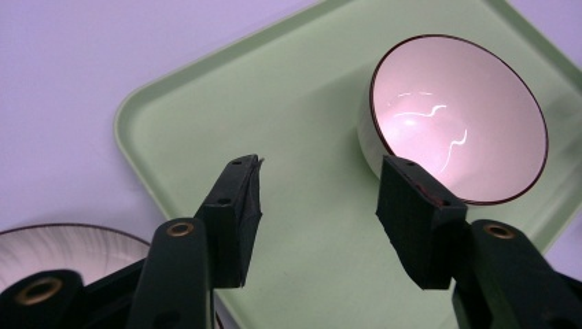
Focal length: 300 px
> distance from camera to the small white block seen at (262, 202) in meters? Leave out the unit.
no small white block in view
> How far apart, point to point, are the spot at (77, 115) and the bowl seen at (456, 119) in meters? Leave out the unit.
0.270
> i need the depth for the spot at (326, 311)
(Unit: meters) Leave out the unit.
0.188
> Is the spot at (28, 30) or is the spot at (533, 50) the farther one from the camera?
spot at (533, 50)
